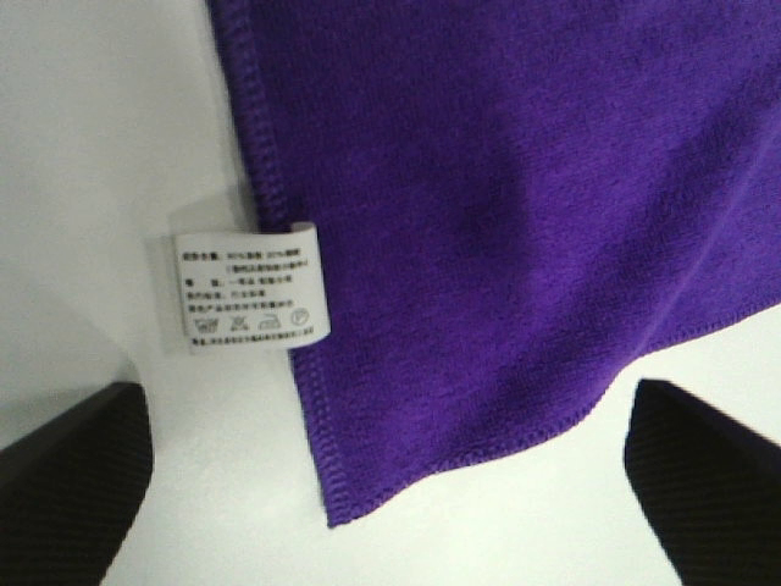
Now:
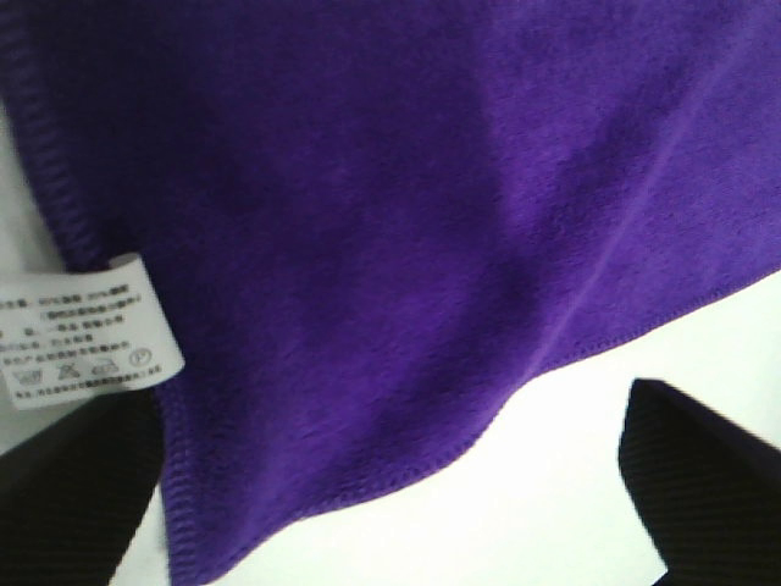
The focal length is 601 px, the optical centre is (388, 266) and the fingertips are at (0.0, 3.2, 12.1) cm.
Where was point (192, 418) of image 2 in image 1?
[329, 378]
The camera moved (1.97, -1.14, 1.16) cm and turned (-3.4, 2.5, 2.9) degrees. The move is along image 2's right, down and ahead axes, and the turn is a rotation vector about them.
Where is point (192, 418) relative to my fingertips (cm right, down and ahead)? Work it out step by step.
Same point in image 1: (329, 378)
Lens distortion: small
Without the rotation = (329, 378) rotated by (3.4, -2.5, -2.9) degrees = (308, 345)
Disparity in x = 308 - 192 = 116 px
Pixels from centre = 308 - 388 = -80 px
Depth = (focal length * move right - pixels from centre * move ahead) / disparity = (601 * 1.97 - (-80) * 1.16) / 116 = (1183.97 - (-92.8)) / 116 = 1276.77 / 116 = 11.0 cm
Right of the camera = (x - centre x) * depth / focal length = (192 - 388) * 11.0 / 601 = -3.6 cm
Down from the camera = (y - centre y) * depth / focal length = (418 - 266) * 11.0 / 601 = 2.8 cm
From the fingertips = (right, down, depth) - fingertips = (-3.6, 2.8, 11.0) - (0.0, 3.2, 12.1) = (-3.6, -0.4, -1.1) cm
Between the fingers? maybe
